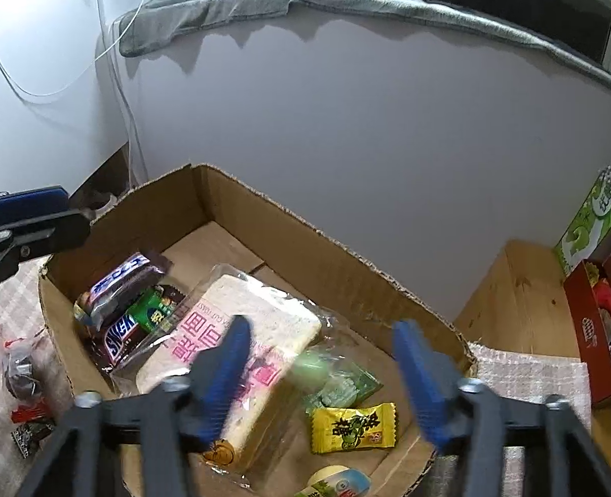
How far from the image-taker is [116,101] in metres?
0.588

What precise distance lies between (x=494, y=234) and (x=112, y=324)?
70.8cm

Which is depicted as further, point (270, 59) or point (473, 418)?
point (270, 59)

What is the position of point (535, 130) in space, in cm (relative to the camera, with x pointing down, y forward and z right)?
(-21.2, 41.8, 41.1)

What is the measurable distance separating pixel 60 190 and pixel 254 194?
0.137m

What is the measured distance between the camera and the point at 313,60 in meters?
0.458

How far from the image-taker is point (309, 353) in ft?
0.557

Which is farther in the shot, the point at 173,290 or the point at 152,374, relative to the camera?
the point at 173,290

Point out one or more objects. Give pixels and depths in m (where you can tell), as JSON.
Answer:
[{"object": "green packet", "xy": [327, 492], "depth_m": 0.119}, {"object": "green carton", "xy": [598, 218]}, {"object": "bagged loaf", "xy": [248, 324]}, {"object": "yellow sweet", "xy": [352, 428], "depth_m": 0.152}]

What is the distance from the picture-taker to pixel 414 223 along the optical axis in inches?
25.61

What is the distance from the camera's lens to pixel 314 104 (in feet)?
1.695

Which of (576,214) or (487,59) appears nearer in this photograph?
(487,59)

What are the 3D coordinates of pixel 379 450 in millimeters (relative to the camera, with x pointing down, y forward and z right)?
(119, 152, 42)

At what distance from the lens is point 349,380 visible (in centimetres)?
17.7

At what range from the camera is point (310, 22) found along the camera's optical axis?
41.0 centimetres

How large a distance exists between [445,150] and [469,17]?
252 mm

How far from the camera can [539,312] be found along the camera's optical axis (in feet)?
1.563

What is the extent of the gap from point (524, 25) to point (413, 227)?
39.25 inches
